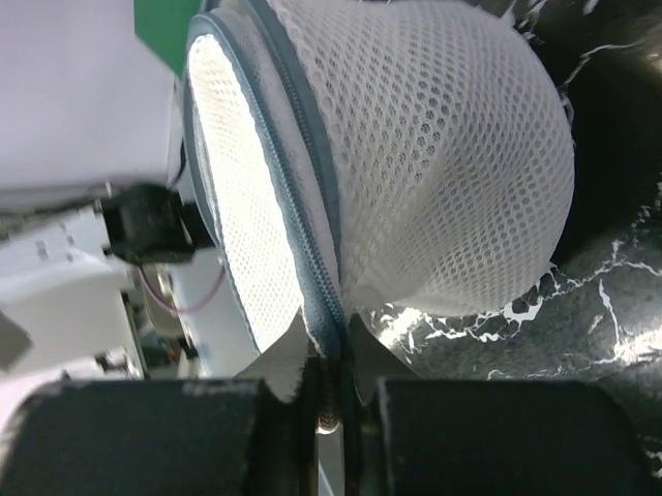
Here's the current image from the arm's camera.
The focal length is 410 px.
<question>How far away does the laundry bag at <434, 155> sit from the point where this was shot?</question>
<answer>I'd say 11.5 centimetres.</answer>
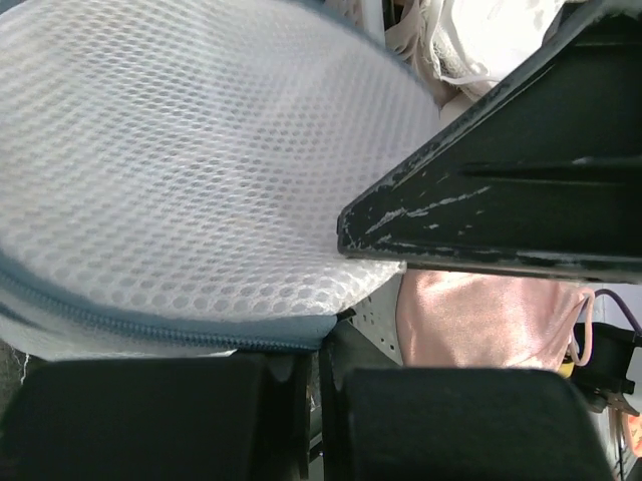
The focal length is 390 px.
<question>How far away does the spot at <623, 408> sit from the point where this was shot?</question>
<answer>I'd say 38.2 centimetres.</answer>
